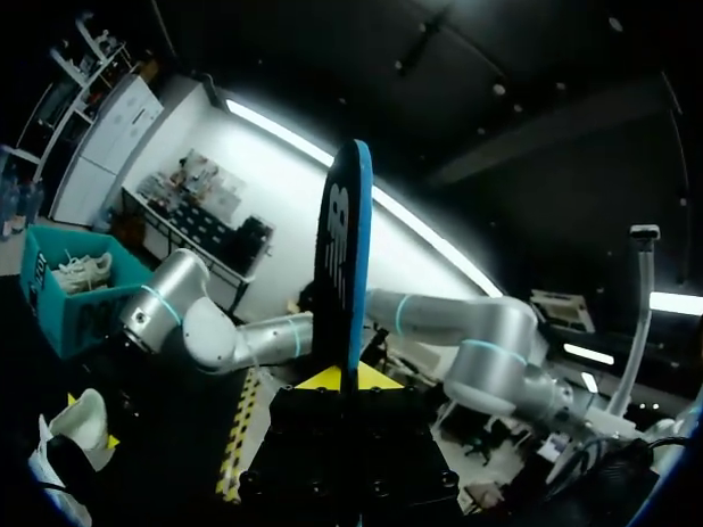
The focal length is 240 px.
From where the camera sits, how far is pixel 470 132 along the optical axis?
6.775ft

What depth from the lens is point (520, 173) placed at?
211.3cm

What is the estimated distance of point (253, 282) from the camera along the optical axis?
2902 mm

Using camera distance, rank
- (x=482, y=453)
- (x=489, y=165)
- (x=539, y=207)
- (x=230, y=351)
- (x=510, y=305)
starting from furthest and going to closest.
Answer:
(x=482, y=453)
(x=539, y=207)
(x=489, y=165)
(x=230, y=351)
(x=510, y=305)

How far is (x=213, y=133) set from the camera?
2.819 meters

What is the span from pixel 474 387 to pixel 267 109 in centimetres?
358.0

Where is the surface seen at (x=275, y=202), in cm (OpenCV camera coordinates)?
(-100.0, -82.1, 300.9)

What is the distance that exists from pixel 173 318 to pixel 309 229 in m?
2.869

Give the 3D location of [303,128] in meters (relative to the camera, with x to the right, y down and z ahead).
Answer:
(-0.645, -1.822, 2.814)

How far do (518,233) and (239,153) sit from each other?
4.264 metres

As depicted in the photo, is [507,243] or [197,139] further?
[507,243]

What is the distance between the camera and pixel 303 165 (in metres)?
3.107

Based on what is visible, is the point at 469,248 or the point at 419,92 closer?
the point at 419,92

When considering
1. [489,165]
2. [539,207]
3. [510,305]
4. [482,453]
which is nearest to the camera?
[510,305]

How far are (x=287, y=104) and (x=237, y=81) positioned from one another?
0.971 meters

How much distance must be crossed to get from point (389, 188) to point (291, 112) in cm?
172.8

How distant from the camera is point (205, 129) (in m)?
2.784

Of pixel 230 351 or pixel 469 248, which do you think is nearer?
pixel 230 351

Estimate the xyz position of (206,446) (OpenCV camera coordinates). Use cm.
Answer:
(-30.0, 37.2, 31.6)

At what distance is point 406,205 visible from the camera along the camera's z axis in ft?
9.712

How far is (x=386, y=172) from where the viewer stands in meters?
3.067

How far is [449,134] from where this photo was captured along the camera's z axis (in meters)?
2.287

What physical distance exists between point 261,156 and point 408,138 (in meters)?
2.018
